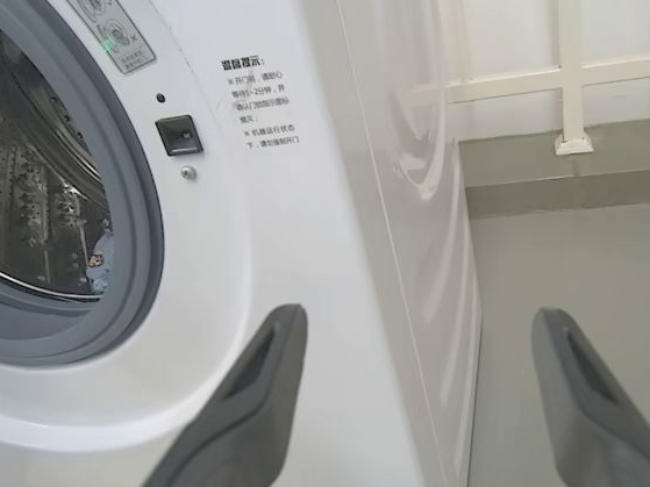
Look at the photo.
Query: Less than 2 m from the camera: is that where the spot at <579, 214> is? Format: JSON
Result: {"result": true}
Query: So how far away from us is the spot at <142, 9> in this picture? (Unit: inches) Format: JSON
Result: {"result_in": 11.7}
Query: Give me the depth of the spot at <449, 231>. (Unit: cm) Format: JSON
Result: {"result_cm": 57.4}
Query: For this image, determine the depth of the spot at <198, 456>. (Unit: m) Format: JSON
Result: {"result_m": 0.073}
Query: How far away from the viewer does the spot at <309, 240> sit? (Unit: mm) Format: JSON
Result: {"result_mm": 324}
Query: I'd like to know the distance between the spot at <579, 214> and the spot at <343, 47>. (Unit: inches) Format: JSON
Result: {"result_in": 32.6}
